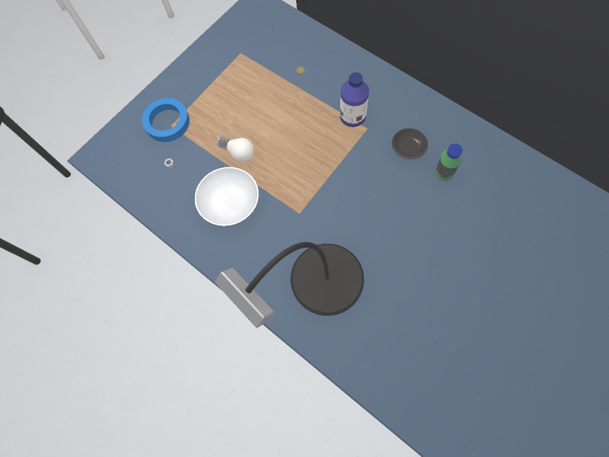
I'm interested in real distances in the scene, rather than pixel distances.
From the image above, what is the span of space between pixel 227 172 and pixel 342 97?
0.31m

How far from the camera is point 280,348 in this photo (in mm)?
1685

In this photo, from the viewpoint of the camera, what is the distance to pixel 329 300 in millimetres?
978

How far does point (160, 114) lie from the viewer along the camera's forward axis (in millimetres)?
1183

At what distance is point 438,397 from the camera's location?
918mm

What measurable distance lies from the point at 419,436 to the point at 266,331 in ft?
2.91

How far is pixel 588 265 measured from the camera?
3.263ft

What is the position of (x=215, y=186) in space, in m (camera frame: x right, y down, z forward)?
(-0.204, -0.095, 1.093)

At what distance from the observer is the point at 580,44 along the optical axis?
1.02 meters

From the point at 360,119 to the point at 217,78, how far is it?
38.8cm

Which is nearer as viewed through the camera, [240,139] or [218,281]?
[218,281]

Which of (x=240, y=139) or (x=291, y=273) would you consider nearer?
(x=291, y=273)

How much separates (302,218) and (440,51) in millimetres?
641

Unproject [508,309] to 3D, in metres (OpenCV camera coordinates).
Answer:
(0.417, 0.166, 0.971)

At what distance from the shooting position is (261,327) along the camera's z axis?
1714 mm

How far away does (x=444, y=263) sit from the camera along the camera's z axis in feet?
3.32

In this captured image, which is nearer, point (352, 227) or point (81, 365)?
point (352, 227)
